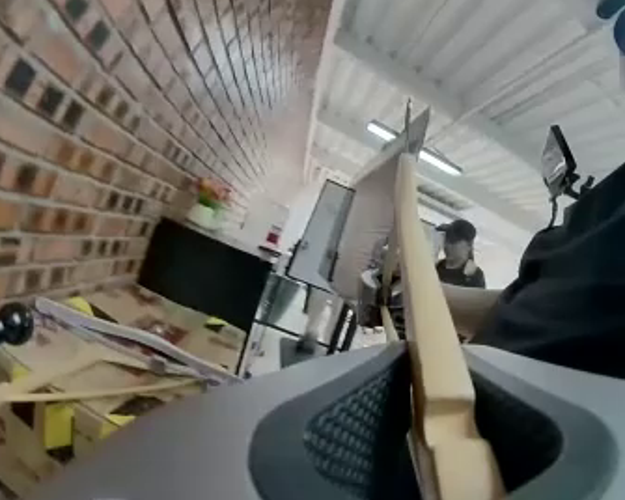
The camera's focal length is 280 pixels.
camera distance: the point at (402, 86) less than the point at (174, 308)? True or false?
false
camera distance: the point at (183, 211) less than the point at (284, 217)? True or false?
true
camera distance: the point at (592, 157) less than the point at (193, 27)? True or false?
false
how far away is the point at (493, 125) from the camera in this shot
Roughly is fine. Reply in plain English.
Looks like 7 feet.
Estimate the distance that separates the point at (174, 308) and the point at (592, 157). Roughly is fine. Reply in plain English.
I get 10 feet.
If I drew a straight line from the point at (193, 27) to the point at (284, 217), how long would it be? Roughly is fine. Reply in plain English.
That's roughly 4 feet.
Between the point at (183, 211) and the point at (493, 125), how far is it? Roughly is fine. Reply in plain English.
Approximately 8 feet.
